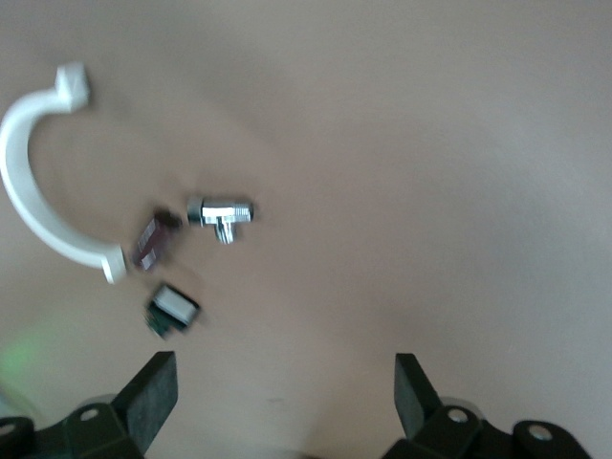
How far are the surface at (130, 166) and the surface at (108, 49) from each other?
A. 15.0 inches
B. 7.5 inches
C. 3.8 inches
C

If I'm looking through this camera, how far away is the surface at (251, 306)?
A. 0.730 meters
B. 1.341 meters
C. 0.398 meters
C

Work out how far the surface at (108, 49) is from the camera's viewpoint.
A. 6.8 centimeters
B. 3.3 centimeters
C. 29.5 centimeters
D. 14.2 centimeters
C

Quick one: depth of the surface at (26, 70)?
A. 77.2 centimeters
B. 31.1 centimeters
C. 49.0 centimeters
B

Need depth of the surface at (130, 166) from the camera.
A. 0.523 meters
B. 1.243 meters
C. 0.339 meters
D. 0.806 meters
C

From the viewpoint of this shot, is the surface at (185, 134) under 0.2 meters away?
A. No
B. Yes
A

